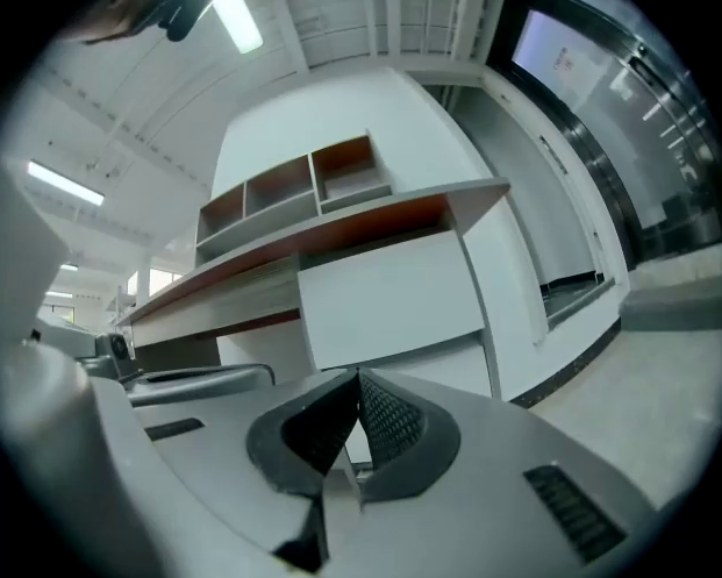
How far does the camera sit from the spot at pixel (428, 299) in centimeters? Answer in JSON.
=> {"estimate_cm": 18.8}
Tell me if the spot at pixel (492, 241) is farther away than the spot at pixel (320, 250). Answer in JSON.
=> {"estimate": true}
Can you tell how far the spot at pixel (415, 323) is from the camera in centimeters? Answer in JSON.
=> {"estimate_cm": 18.7}
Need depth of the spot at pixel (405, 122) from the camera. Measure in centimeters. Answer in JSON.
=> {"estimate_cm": 70.8}
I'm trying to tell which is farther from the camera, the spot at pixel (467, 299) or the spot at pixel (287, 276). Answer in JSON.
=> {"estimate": "spot at pixel (287, 276)"}
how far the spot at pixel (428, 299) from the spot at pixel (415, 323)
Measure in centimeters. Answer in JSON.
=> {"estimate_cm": 3.1}
